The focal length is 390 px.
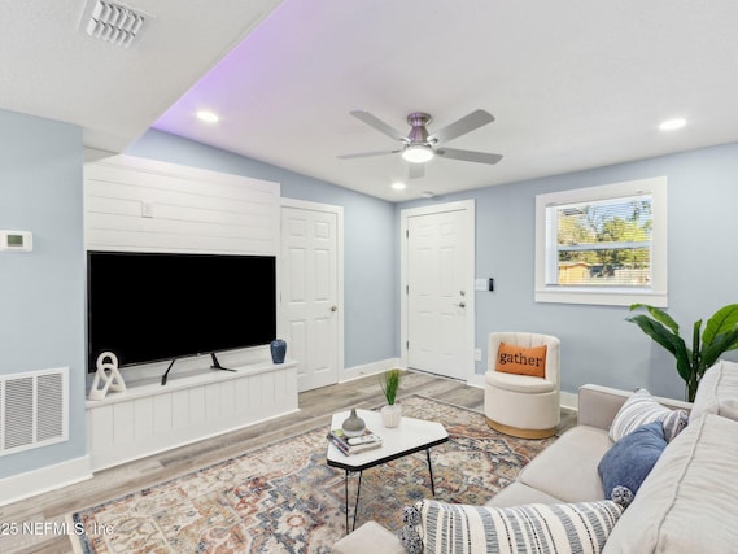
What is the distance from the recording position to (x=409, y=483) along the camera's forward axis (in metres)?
2.46

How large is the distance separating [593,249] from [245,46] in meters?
3.48

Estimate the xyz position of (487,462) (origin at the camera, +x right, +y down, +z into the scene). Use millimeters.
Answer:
(830, 1298, 2721)

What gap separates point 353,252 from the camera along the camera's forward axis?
503 centimetres

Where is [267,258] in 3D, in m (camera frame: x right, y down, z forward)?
(-0.98, -0.18, 3.88)

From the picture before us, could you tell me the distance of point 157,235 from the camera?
3397mm

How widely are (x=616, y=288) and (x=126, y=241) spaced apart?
433 cm

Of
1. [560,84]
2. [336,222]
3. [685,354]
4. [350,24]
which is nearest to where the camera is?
[350,24]

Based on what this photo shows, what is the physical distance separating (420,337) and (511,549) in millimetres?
4474

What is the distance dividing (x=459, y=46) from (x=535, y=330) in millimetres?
3096

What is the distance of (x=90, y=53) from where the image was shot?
184cm

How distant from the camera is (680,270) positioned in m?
3.24

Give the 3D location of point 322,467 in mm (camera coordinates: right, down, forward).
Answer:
(-313, 1298, 2696)

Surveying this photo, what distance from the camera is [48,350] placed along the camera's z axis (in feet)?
8.41

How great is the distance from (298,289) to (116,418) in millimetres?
2060

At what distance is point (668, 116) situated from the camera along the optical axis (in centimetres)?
253

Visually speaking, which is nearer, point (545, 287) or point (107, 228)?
point (107, 228)

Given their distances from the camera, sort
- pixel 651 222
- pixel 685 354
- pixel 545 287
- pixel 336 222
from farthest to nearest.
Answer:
1. pixel 336 222
2. pixel 545 287
3. pixel 651 222
4. pixel 685 354

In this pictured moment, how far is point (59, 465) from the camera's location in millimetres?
2570

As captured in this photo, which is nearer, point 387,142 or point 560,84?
point 560,84

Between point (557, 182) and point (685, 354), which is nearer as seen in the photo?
point (685, 354)

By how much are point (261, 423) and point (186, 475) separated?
3.02 feet

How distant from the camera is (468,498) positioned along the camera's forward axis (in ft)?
7.49
